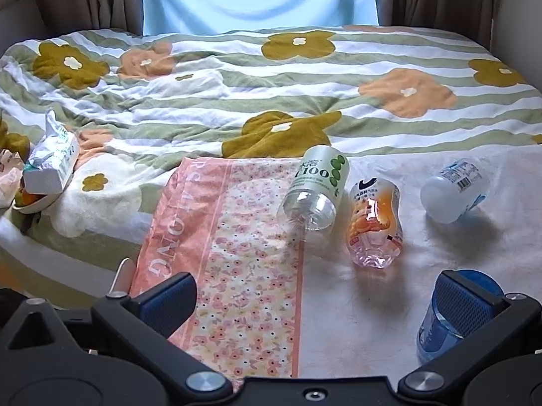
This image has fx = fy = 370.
How far is the orange-printed cup at (373, 222) from where the picture was taken in centimetres? No need to be exact.
37 cm
The green-dotted cup at (316, 187) from the tissue pack at (49, 163), distance in centimetres? No need to be exact.
65 cm
Next, the distance between the orange-printed cup at (373, 222) and the floral striped quilt at (272, 83). Report lengths in centimetres. No need to be exact.
83 cm
In this image, is the orange-printed cup at (373, 222) narrower than 3.7 cm? (yes/no)
No
What's the distance from my viewpoint to the tissue pack at (49, 163) in centimetres? No need to be exact.
66 cm
The floral striped quilt at (272, 83) and the green-dotted cup at (316, 187): which is further from the camera?
The floral striped quilt
The orange-printed cup at (373, 222), length end to end in centimetres? No need to be exact.
10 cm
